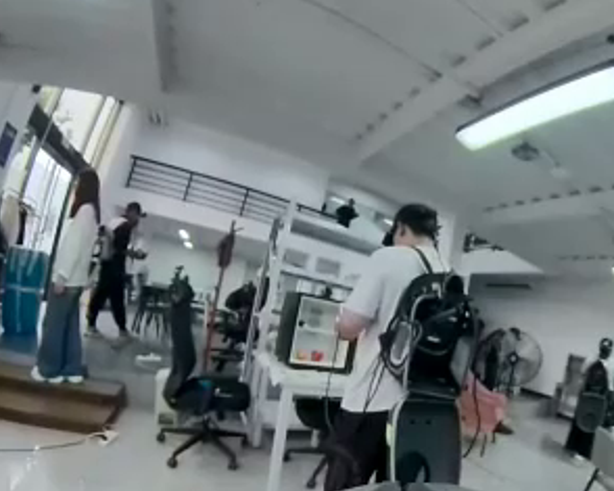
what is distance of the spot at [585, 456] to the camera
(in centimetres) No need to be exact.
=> 214 centimetres
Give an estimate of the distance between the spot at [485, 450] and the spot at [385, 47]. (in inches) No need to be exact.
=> 144 inches
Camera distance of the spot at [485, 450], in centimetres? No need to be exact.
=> 240 centimetres
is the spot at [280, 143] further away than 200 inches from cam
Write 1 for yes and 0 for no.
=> 0
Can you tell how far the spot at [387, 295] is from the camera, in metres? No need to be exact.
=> 1.09 metres
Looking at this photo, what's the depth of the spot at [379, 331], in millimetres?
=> 1091 millimetres
